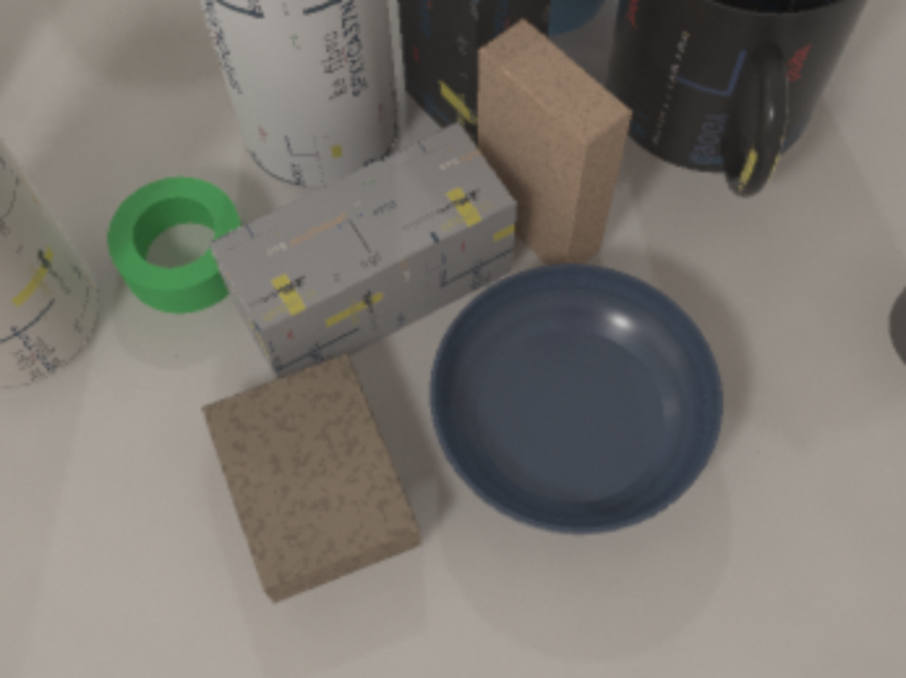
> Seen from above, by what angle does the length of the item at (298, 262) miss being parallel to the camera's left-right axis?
30°.
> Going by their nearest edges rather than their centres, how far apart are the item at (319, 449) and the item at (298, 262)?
5 mm.
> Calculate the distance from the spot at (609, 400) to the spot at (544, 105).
111 mm.
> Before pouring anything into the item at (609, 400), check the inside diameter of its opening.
100 mm.
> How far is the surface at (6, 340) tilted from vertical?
0°.
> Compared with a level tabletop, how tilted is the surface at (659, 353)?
37°.
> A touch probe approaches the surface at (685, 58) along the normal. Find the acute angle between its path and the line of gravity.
90°.
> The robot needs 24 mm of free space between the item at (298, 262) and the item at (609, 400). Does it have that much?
No.
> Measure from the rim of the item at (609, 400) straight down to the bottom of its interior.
21 mm.
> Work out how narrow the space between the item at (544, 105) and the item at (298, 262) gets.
6 mm.
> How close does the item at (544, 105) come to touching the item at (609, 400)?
8 mm.
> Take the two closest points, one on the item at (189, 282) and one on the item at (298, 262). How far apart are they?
7 mm.
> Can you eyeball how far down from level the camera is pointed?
64°.
